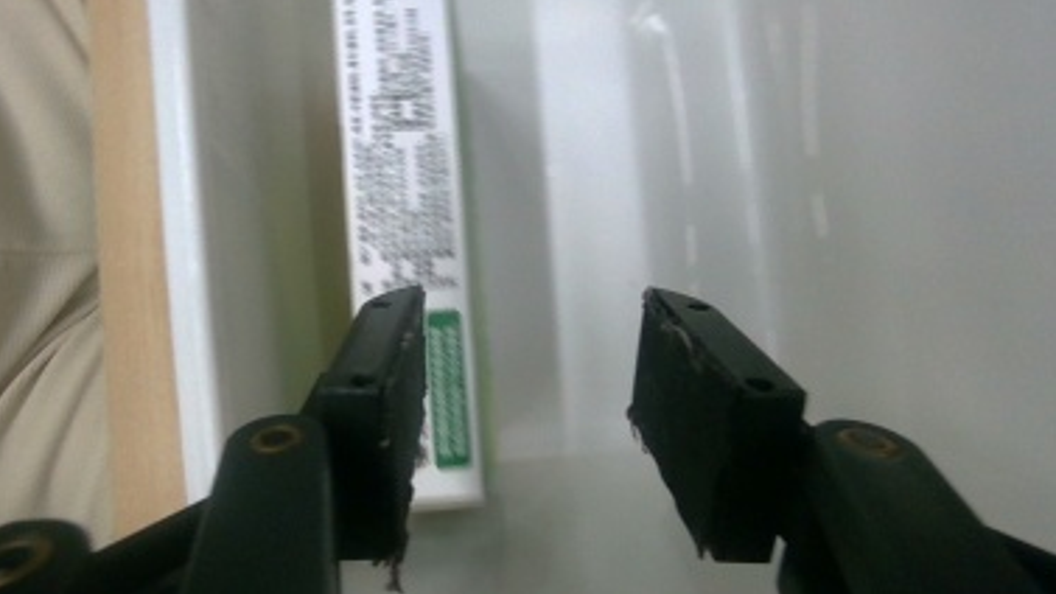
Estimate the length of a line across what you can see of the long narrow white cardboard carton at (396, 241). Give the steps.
Actual span ≈ 2.7 cm
Edges: (349, 245), (467, 237)
Span in the image = √((467 − 349)² + (245 − 237)²) = 118 px
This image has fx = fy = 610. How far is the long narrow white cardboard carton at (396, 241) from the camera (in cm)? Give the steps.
Depth = focal length × actual span ÷ span in the image = 610 × 2.7 ÷ 118 = 14.0 cm
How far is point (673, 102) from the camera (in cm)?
24.1
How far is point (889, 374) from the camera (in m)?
0.236
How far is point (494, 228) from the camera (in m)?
0.240
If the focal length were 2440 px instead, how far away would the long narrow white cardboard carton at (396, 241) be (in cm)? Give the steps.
Depth = focal length × actual span ÷ span in the image = 2440 × 2.7 ÷ 118 = 55.8 cm
